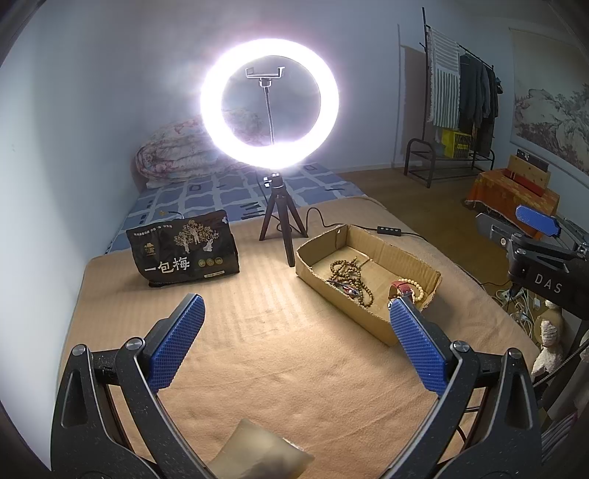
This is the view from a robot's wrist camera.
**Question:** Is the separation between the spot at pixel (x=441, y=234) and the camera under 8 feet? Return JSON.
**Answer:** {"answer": true}

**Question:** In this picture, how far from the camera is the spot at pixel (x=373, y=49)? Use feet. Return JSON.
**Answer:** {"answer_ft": 4.6}

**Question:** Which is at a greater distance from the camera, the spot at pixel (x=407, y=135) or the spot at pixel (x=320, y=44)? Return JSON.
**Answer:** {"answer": "spot at pixel (x=407, y=135)"}

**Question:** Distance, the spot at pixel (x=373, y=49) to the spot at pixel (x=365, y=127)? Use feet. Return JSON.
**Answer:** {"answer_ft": 2.5}

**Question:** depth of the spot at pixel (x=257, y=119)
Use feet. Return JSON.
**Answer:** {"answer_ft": 3.5}

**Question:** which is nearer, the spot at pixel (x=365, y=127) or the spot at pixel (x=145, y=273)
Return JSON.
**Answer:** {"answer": "spot at pixel (x=145, y=273)"}

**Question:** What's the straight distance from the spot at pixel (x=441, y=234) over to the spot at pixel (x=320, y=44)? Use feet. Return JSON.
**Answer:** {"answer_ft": 5.3}

